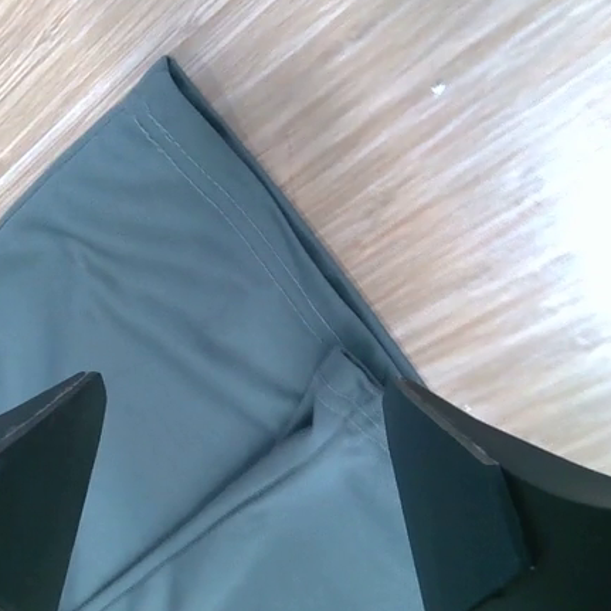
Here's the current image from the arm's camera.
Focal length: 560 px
| the cloth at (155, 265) L-R distance from jaws (metres) | left 0.037 |
| approach-axis distance from the jaw tips to the cloth (metres) | 0.081 |
